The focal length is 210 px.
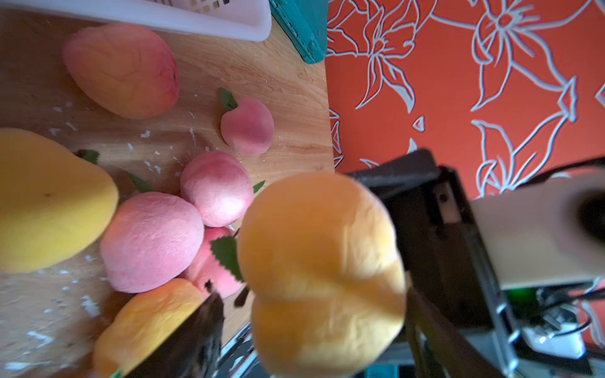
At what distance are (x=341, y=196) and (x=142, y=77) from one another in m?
0.182

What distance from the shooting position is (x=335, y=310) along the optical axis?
7.8cm

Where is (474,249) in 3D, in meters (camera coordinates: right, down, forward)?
(0.104, 0.038, 0.131)

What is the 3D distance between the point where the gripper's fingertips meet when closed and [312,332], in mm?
19

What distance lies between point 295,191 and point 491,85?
0.694 m

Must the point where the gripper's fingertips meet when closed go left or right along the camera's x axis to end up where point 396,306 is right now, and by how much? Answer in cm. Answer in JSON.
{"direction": "right", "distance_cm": 3.6}

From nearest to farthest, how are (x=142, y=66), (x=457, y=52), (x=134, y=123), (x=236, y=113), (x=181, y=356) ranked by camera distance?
(x=181, y=356), (x=142, y=66), (x=134, y=123), (x=236, y=113), (x=457, y=52)

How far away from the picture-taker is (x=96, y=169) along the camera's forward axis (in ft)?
0.461

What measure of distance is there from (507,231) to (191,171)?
0.857ft

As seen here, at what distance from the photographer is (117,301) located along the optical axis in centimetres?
19.6

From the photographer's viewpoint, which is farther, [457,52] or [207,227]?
[457,52]

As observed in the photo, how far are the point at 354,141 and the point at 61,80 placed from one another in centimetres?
67.6

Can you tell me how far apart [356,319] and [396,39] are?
755mm

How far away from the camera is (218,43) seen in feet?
1.022

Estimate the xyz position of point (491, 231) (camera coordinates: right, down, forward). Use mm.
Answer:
(117, 29, 134)

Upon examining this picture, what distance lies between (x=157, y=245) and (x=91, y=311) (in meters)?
0.091

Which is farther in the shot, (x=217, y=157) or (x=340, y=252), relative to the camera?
(x=217, y=157)

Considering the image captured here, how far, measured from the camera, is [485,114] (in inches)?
21.60

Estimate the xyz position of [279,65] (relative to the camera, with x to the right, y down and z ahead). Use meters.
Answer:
(-0.054, -0.234, 0.448)

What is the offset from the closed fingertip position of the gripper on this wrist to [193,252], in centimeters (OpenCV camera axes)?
(-9.9, 0.7, 9.2)

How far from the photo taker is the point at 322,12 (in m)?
0.522

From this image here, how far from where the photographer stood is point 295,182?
0.292ft

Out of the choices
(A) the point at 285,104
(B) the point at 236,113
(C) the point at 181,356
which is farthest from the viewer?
(A) the point at 285,104

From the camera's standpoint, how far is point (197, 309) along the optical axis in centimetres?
8.2

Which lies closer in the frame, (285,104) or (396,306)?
(396,306)

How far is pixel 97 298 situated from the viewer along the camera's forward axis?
0.184 metres

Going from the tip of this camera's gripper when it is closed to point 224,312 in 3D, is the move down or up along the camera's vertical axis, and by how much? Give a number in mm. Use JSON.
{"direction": "down", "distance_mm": 120}
